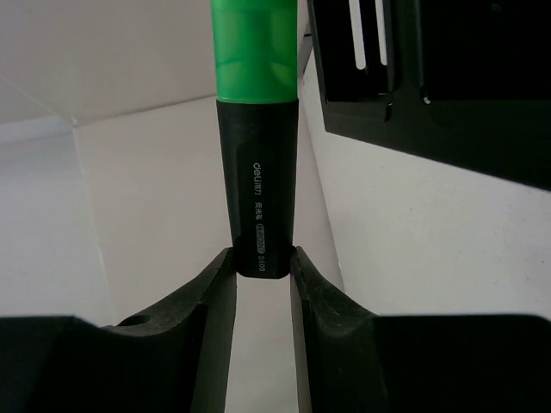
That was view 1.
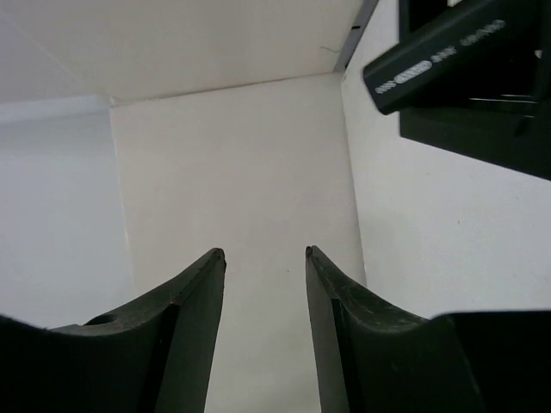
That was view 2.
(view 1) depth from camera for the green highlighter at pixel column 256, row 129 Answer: 4 inches
